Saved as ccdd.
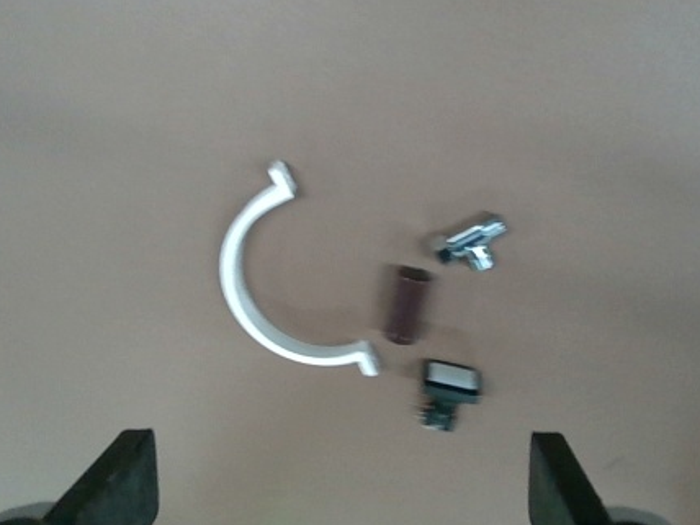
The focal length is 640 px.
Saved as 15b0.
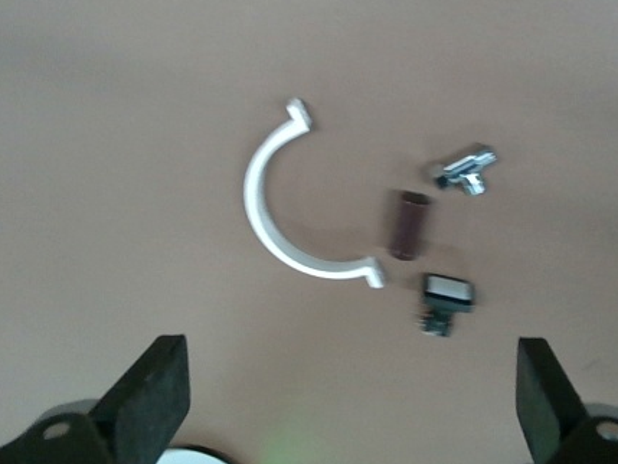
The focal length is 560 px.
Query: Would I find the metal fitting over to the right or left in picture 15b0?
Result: right
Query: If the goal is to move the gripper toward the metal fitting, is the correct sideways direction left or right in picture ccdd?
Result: right
